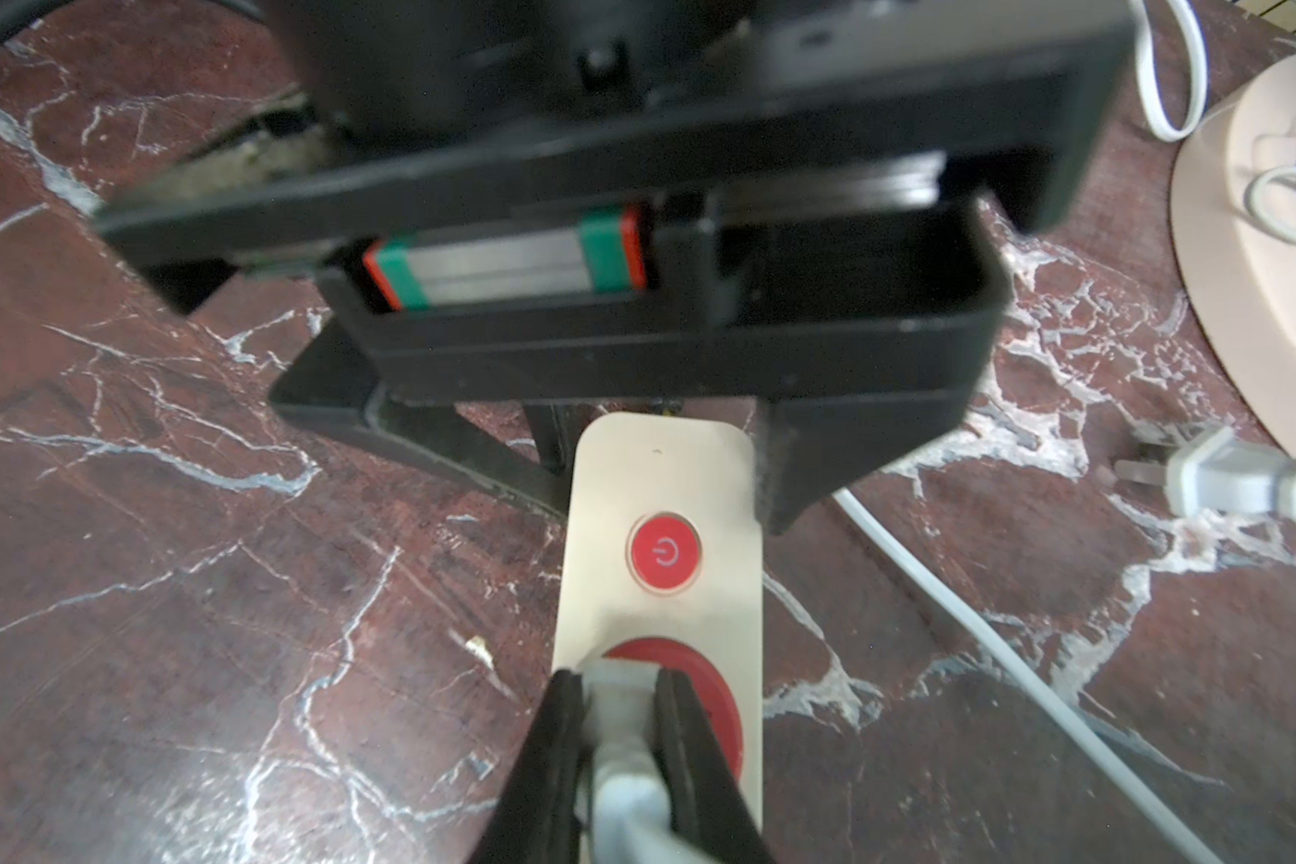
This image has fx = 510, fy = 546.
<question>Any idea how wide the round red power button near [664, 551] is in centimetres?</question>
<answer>1.6 cm</answer>
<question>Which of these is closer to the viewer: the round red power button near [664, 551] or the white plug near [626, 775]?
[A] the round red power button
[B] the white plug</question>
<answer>B</answer>
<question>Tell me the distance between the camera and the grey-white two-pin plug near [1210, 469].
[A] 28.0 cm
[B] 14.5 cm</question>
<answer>B</answer>
